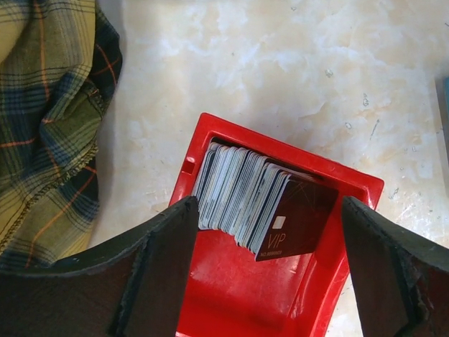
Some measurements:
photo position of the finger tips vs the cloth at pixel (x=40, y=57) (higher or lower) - lower
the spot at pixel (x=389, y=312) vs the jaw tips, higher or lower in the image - lower
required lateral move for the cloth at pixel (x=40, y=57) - left
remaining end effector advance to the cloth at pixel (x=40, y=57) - 10.3 cm
